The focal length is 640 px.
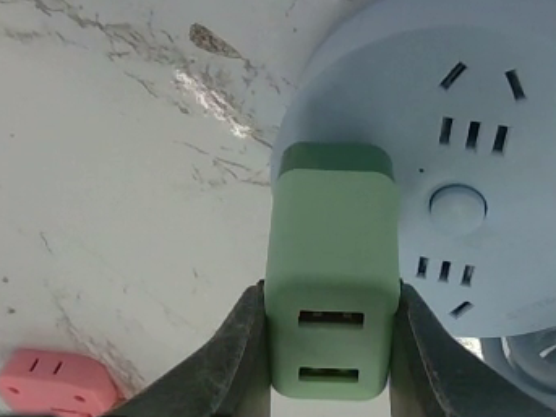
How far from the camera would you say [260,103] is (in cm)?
19.0

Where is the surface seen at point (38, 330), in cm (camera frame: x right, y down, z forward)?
(-11.2, 5.7, 30.9)

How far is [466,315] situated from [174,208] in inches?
4.27

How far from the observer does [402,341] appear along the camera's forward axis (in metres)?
0.11

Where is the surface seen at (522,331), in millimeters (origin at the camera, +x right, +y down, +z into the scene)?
(70, 35, 176)

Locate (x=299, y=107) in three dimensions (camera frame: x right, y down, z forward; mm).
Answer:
(5, -24, 151)

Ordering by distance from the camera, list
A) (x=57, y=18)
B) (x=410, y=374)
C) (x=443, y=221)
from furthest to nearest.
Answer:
(x=57, y=18)
(x=443, y=221)
(x=410, y=374)

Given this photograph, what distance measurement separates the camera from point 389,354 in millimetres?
131

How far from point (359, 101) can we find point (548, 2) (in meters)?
0.05

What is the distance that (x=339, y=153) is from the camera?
0.15 meters

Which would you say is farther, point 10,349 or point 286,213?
point 10,349

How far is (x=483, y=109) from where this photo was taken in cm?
13.7

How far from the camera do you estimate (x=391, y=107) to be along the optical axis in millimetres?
143

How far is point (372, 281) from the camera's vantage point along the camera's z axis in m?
0.12

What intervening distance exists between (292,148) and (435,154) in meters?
0.03

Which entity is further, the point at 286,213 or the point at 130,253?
the point at 130,253

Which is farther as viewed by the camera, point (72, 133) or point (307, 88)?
point (72, 133)

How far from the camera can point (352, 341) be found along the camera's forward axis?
0.419 feet

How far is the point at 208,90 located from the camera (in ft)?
0.63

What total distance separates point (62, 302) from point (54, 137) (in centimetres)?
9.5

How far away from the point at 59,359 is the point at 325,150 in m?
0.22

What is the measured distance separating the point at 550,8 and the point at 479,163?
0.123ft

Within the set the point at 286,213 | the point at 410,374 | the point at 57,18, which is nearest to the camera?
the point at 410,374
